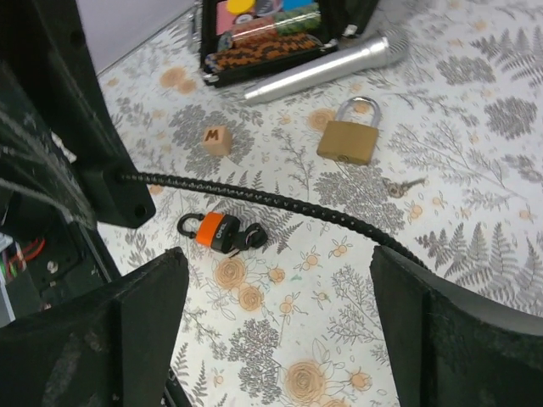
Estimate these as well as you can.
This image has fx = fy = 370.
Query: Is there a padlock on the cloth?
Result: Yes, a brass-coloured one.
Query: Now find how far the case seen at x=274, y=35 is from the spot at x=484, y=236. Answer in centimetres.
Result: The distance is about 40.0 cm.
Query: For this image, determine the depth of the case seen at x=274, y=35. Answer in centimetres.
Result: 54.9 cm or so.
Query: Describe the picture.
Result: A gripper's dark fingers reach over a floral cloth holding a padlock, a small key, a wooden cube marked M, a microphone, an orange and black object and an open black case, with a black cord stretching across the view.
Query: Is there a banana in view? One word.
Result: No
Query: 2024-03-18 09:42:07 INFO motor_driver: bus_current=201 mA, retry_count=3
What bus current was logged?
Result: The logged bus current was 201 mA.
